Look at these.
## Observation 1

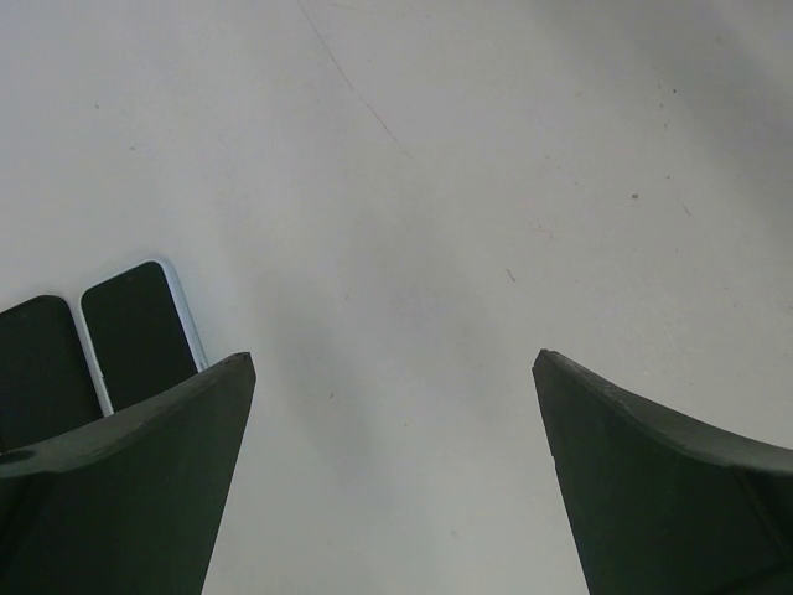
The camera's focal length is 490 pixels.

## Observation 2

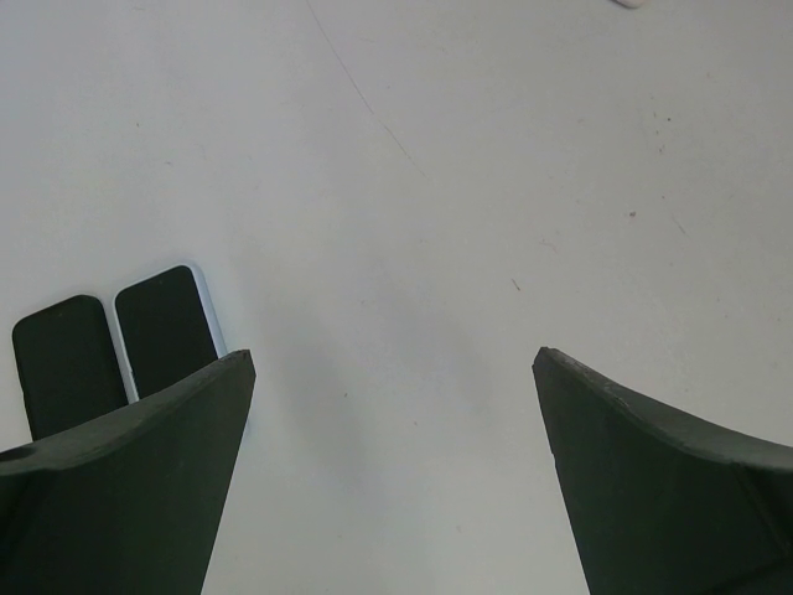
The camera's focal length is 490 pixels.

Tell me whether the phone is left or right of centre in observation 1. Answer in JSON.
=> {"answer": "left"}
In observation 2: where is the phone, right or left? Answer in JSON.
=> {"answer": "left"}
